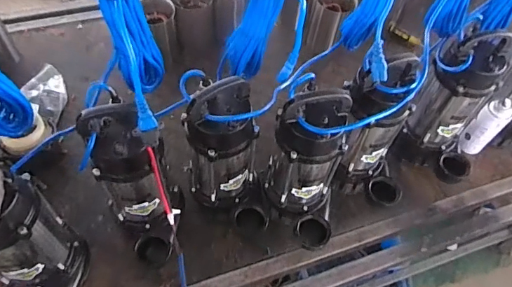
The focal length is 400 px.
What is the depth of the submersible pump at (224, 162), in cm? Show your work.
Opposite edges: (231, 76), (245, 229)
Real size ≈ 30.7 cm
Size in the image = √((245 - 231)² + (229 - 76)²) = 154 px
Distance from the camera = focal length · real size / size in the image = 400 · 30.7 / 154 = 79.7 cm
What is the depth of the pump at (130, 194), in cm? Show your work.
Opposite edges: (105, 104), (165, 262)
Real size ≈ 30.4 cm
Size in the image = √((165 - 105)² + (262 - 104)²) = 169 px
Distance from the camera = focal length · real size / size in the image = 400 · 30.4 / 169 = 72.0 cm
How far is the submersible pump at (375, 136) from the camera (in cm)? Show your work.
Opposite edges: (395, 54), (380, 205)
Real size ≈ 32.6 cm
Size in the image = √((395 - 380)² + (205 - 54)²) = 152 px
Distance from the camera = focal length · real size / size in the image = 400 · 32.6 / 152 = 85.8 cm
